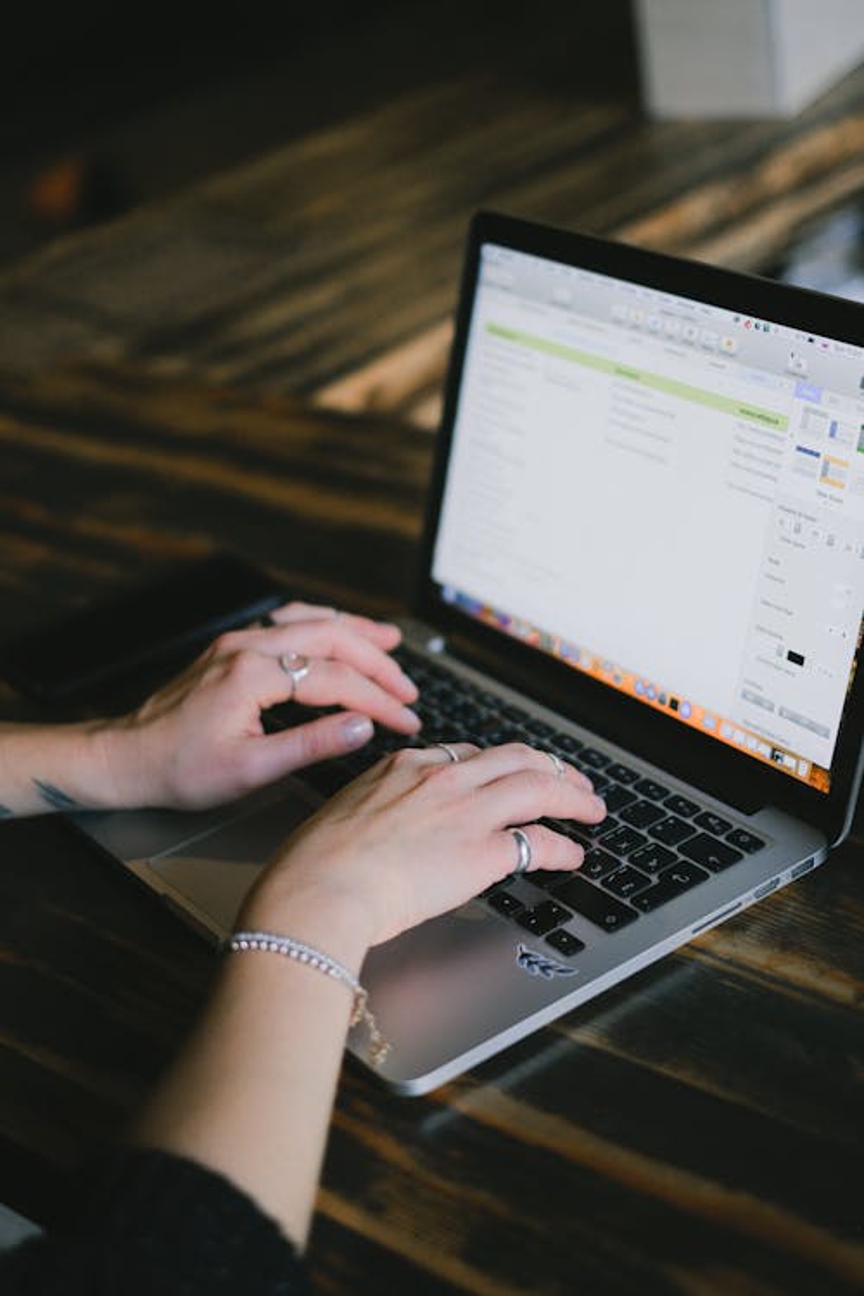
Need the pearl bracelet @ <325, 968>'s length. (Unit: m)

approx. 0.076 m

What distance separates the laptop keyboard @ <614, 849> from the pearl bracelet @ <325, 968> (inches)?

approx. 6.4 in

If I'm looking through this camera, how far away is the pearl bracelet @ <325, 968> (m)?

approx. 0.876 m

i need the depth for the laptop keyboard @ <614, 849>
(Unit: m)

approx. 0.976 m

